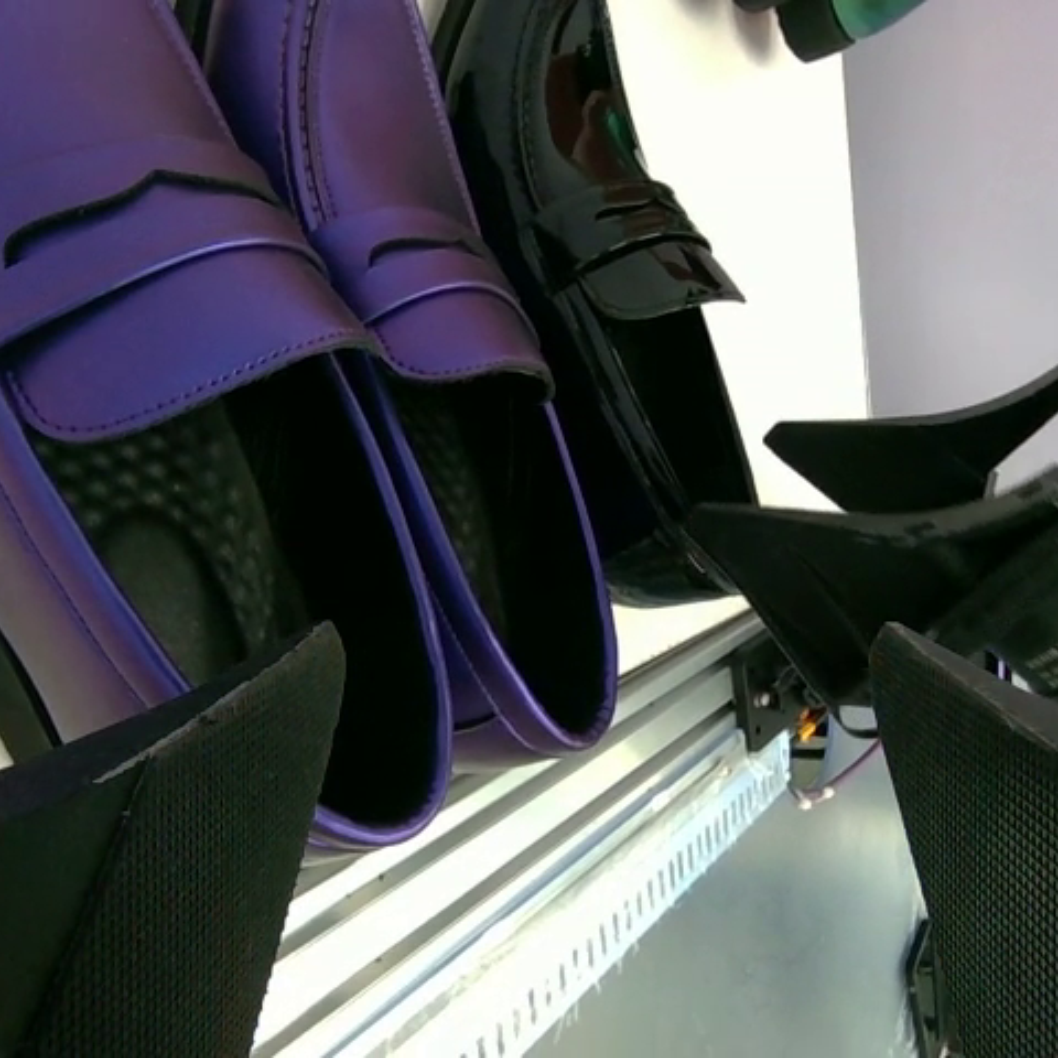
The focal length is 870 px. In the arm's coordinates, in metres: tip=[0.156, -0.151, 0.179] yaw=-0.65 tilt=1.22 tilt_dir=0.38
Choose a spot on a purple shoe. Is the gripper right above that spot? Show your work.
Purple shoe: at (325, 82)
Where the gripper would land: (190, 619)
Gap right in the image ≈ 0.023 m
Gap up in the image ≈ 0.150 m
Image right, in the arm's axes = (cos(yaw), sin(yaw)) = (cos(-0.65), sin(-0.65)) = (0.796, -0.605)
Image up, in the arm's axes = (-sin(yaw), cos(yaw)) = (0.605, 0.796)
Move = gap right * image right + gap up * image up = 0.023 * (0.796, -0.605) + 0.150 * (0.605, 0.796) = (0.109, 0.105) m
Target = tip + move = (0.156, -0.151) + (0.109, 0.105) = (0.265, -0.046) m
Distance to move = sqrt(0.109^2 + 0.105^2) = 0.151 m
Lined up (within 0.02 m)? 0.151 >= 0.02, so no
